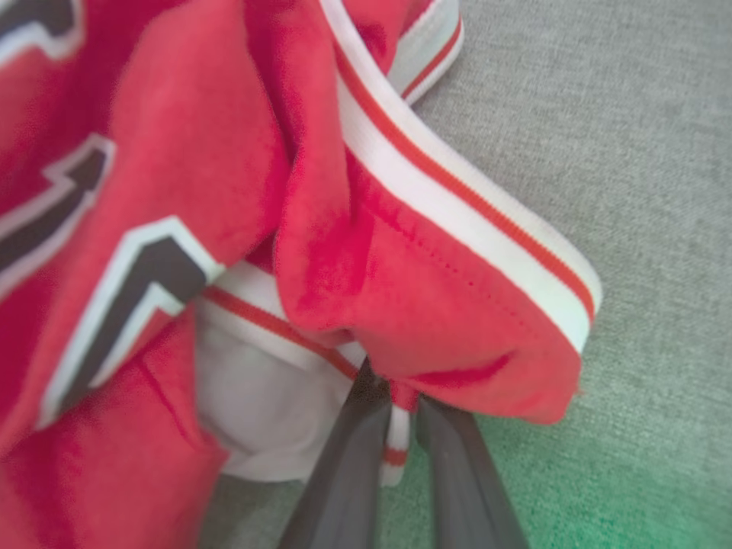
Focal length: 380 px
Could you check if the spot at (720, 284) is closer to the camera than 60mm? Write 1 for yes and 0 for no. 0
Checking: how far is the spot at (573, 214) from my camera right now? Tell me briefly. Close to 93mm.
Quick one: depth of the spot at (656, 323)? Answer in a sentence. That's 81mm.
Roughly how far is the spot at (615, 388) from the spot at (727, 522) in the actual scene? Answer in a sentence. My estimate is 33mm.
